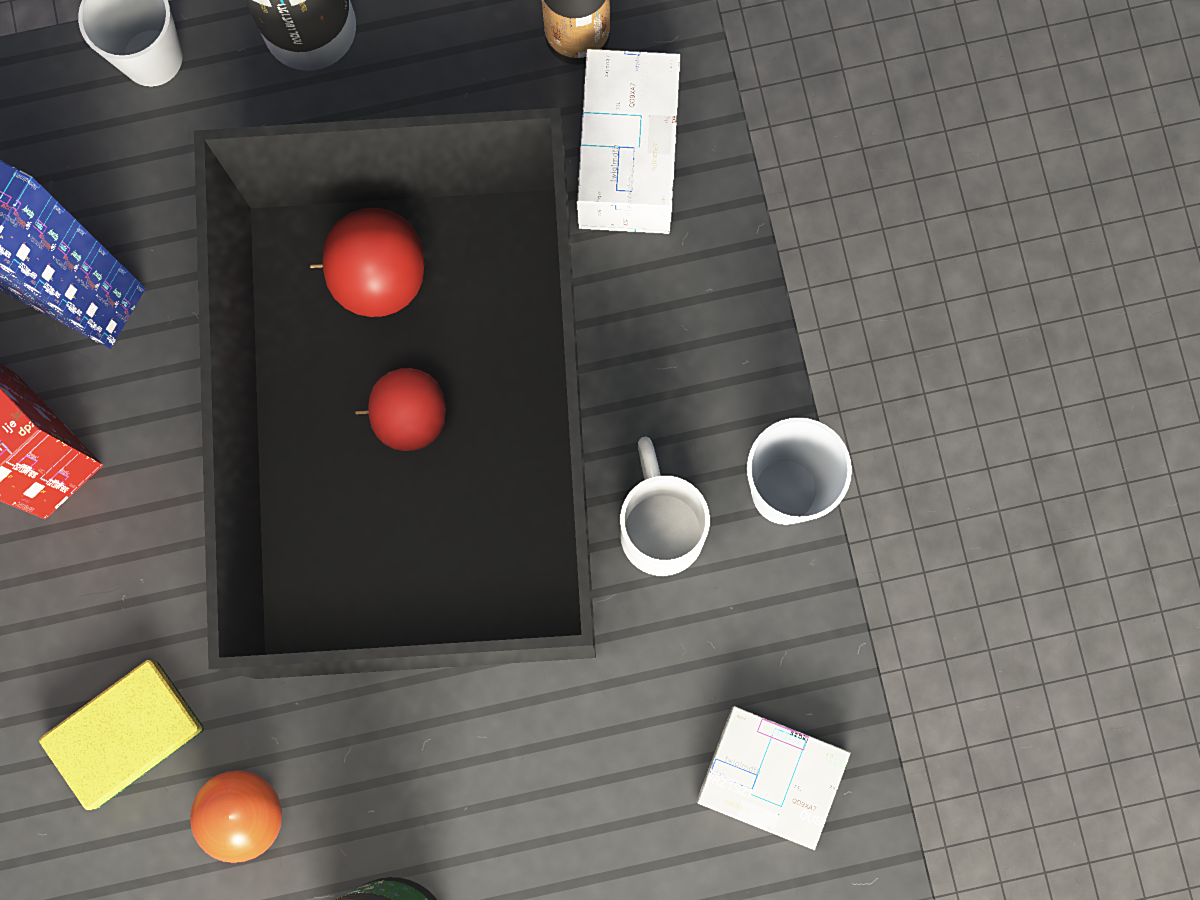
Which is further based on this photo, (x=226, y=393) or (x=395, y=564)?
(x=395, y=564)

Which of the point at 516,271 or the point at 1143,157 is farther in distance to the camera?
the point at 1143,157

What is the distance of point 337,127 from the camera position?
4.284 ft

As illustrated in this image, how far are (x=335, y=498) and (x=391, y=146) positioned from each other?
27.8cm

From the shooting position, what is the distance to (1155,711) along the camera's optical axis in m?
2.19

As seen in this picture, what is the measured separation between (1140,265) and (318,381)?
1.23m

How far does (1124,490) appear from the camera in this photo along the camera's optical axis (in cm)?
223.2

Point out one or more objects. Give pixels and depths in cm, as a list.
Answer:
- box (628, 141): 140.3 cm
- mug (662, 519): 142.5 cm

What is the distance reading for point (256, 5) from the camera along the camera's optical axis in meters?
1.37

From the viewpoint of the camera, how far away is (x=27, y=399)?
4.493 ft

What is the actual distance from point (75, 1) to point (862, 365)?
1097 mm

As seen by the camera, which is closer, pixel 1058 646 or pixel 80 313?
pixel 80 313

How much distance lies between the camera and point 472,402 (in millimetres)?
1443

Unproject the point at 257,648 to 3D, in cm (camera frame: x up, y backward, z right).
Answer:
(-14.9, -138.3, -25.7)

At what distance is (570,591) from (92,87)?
22.16 inches

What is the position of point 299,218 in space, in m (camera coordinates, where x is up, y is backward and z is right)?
(0.184, -1.468, -0.239)

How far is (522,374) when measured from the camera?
56.93 inches

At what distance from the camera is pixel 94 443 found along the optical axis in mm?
1444
